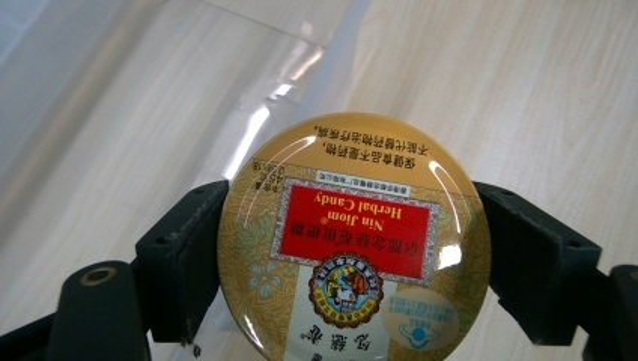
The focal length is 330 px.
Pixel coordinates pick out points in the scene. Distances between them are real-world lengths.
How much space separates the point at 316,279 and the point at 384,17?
243 millimetres

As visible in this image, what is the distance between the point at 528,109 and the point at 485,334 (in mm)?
162

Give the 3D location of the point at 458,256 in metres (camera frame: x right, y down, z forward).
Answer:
(0.034, 0.019, 0.080)

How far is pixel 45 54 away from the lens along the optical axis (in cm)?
26.0

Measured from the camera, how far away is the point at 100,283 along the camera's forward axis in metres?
0.061

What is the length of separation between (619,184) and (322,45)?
0.234 metres

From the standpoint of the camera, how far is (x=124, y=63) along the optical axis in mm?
256

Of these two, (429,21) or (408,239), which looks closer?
(408,239)

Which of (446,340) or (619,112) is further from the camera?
(619,112)

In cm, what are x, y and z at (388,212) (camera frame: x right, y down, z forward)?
(1.7, 0.8, 8.0)

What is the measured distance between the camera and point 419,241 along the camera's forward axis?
3.13 inches

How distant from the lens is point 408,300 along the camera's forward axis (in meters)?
0.078

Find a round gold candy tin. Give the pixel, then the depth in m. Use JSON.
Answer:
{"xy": [354, 241], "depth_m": 0.079}

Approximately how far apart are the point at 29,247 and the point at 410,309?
27.1 centimetres

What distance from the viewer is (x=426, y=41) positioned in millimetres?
253

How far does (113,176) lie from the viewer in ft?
0.776

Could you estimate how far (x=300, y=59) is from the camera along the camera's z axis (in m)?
0.253

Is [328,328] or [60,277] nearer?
[328,328]
